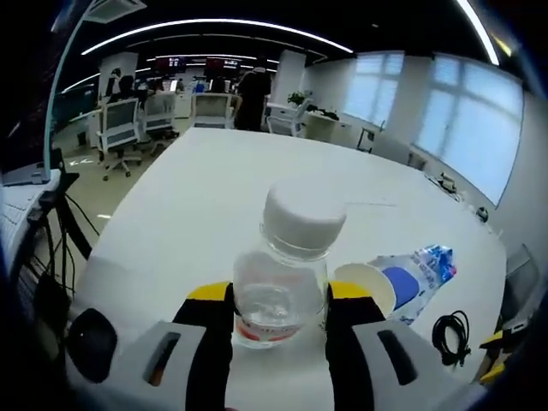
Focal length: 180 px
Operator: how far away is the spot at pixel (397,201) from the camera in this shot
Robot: 52 centimetres
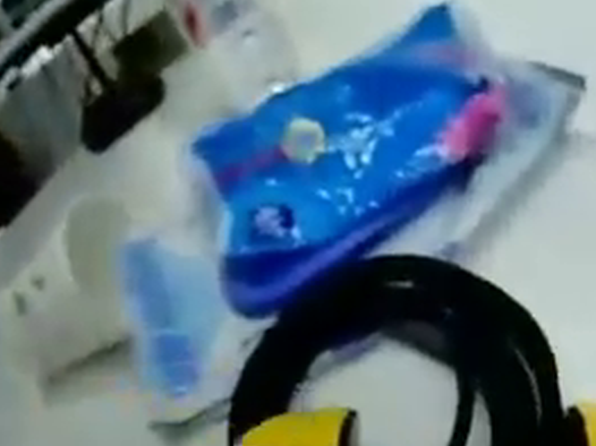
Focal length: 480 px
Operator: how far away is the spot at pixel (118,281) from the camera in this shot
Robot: 20 centimetres
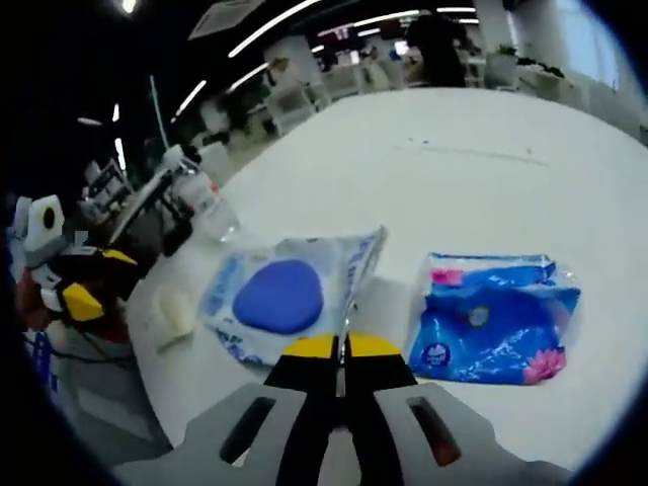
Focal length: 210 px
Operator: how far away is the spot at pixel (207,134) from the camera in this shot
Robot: 348 centimetres
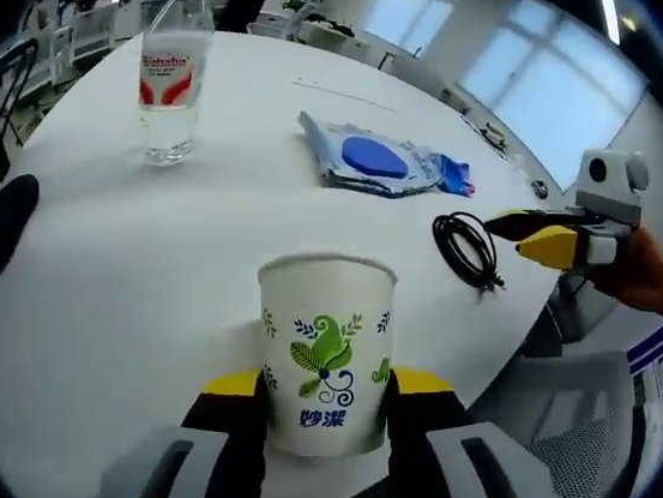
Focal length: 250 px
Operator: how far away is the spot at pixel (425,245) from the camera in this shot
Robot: 27 centimetres
